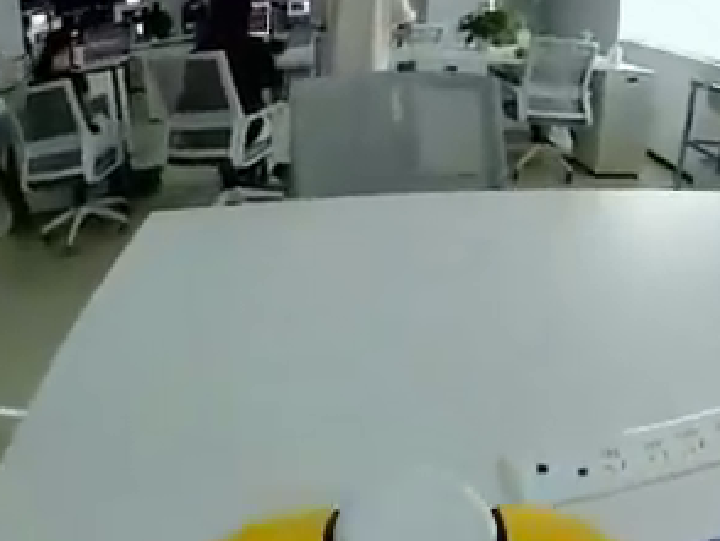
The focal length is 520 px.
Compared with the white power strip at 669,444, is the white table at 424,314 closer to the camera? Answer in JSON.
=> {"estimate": false}
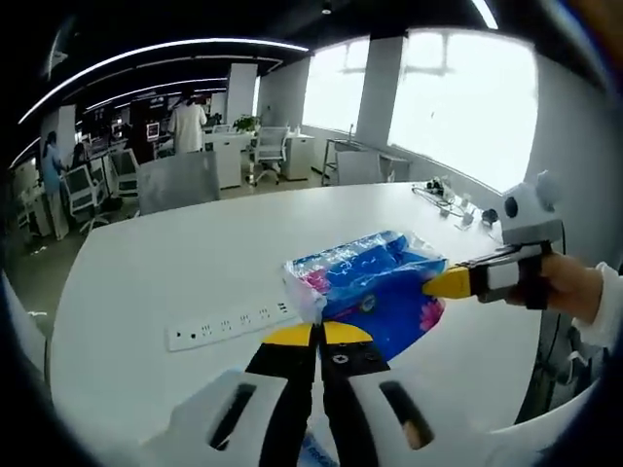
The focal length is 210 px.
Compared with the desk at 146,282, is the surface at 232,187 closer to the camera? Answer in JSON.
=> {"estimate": false}
